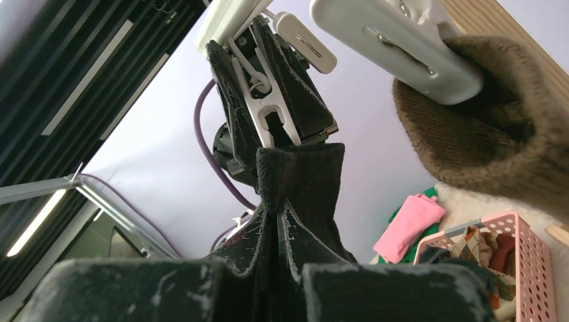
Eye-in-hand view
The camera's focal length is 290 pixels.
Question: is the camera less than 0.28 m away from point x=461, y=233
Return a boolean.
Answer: false

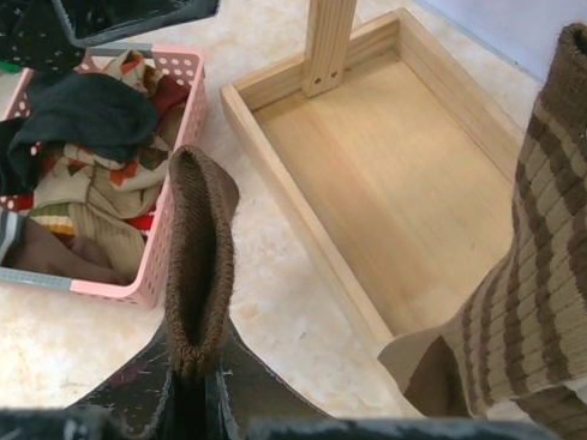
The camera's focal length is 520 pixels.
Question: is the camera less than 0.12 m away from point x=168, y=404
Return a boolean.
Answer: true

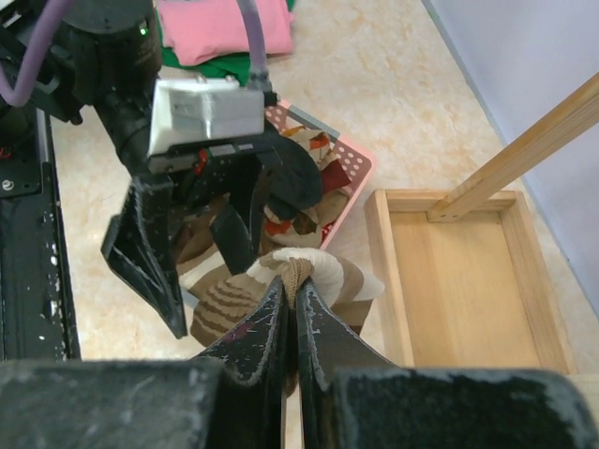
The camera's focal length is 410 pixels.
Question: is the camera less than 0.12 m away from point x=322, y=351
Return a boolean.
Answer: true

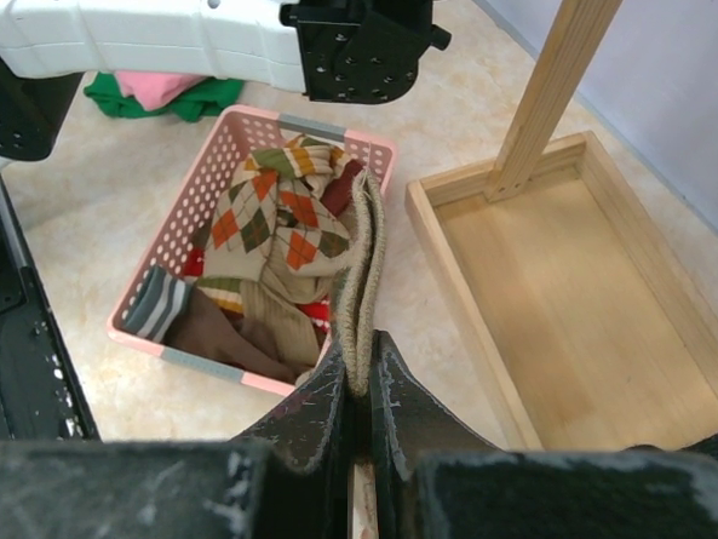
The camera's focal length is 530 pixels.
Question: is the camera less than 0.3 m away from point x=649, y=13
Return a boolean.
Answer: false

